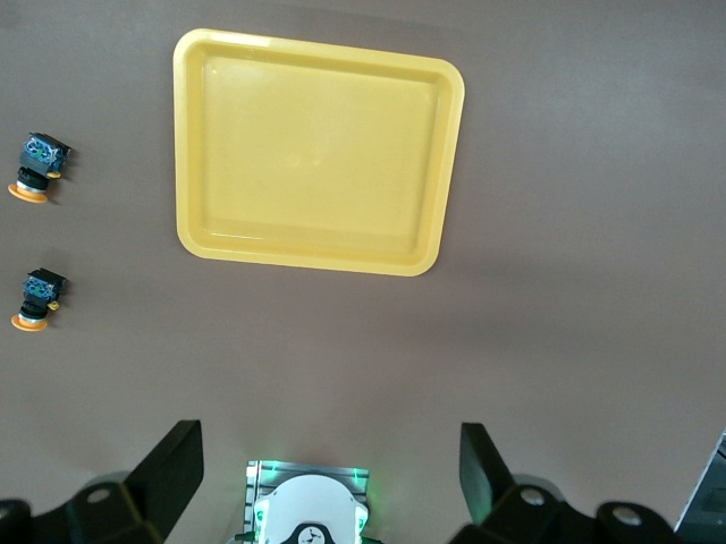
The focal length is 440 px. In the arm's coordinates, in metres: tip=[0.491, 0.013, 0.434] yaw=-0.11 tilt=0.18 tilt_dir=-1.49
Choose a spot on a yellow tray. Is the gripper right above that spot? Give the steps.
Yellow tray: at (315, 147)
Going straight down, the gripper lands at: (341, 222)
Error right in the image ~ -0.030 m
Error up in the image ~ 0.096 m
Image right, in the arm's axes = (cos(yaw), sin(yaw)) = (cos(-0.11), sin(-0.11)) = (0.994, -0.110)
Image up, in the arm's axes = (-sin(yaw), cos(yaw)) = (0.110, 0.994)
Move = error right * image right + error up * image up = -0.030 * (0.994, -0.110) + 0.096 * (0.110, 0.994) = (-0.019, 0.099) m
New position = tip + move = (0.491, 0.013) + (-0.019, 0.099) = (0.472, 0.112) m
Distance to move = sqrt((-0.019)**2 + 0.099**2) = 0.101 m
Lined up (within 0.02 m)? 0.101 >= 0.02, so no
